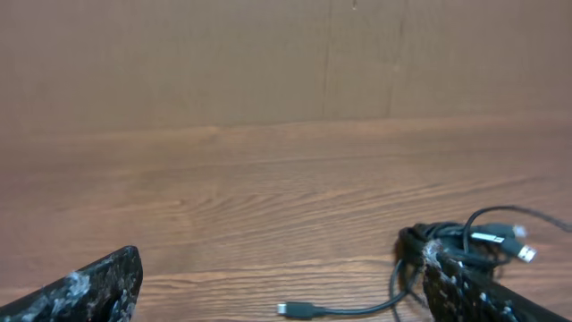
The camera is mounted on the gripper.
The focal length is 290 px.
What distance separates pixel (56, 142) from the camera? 55.4 cm
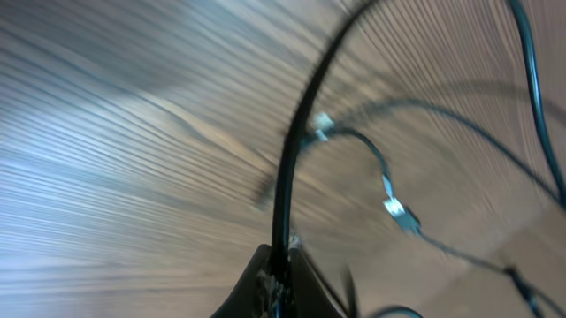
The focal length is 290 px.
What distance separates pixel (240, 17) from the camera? 17.4 cm
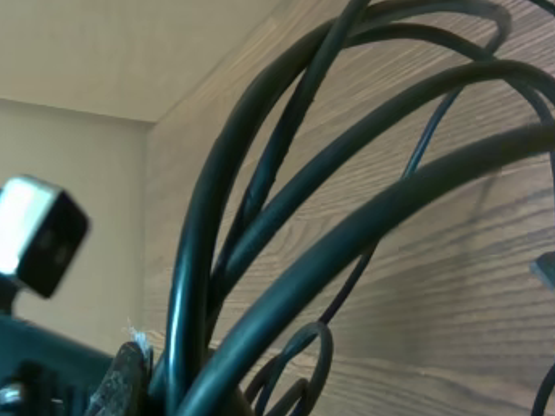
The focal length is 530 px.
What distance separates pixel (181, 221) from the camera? 80.3 cm
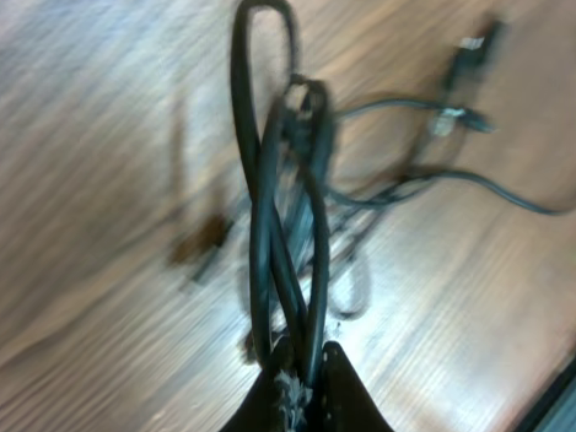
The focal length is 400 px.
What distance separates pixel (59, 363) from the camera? 20.1 cm
